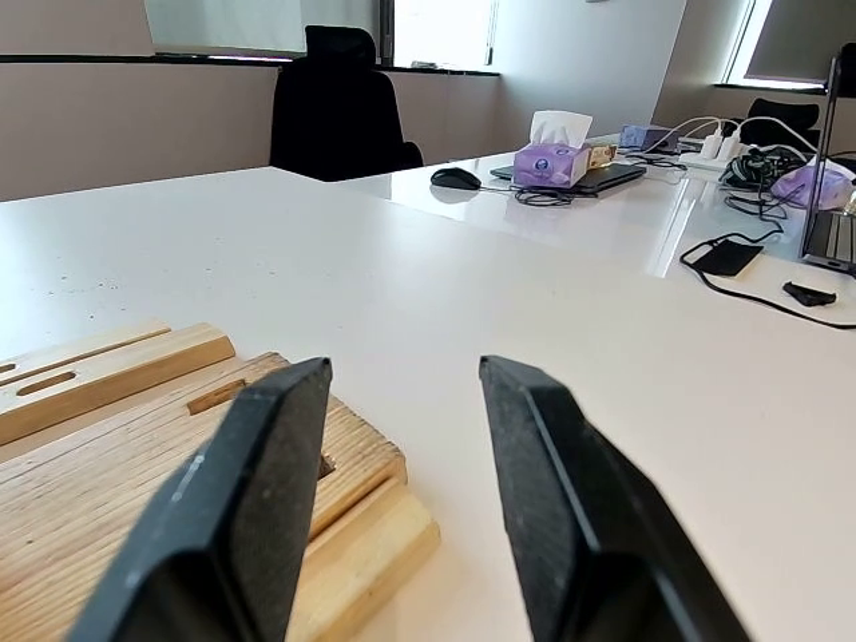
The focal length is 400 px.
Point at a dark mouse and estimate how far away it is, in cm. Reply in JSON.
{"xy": [450, 177], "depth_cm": 79.6}
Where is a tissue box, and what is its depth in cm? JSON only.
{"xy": [557, 166], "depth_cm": 74.5}
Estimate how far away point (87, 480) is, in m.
0.18
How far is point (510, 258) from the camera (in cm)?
49.2
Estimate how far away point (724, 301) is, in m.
0.41
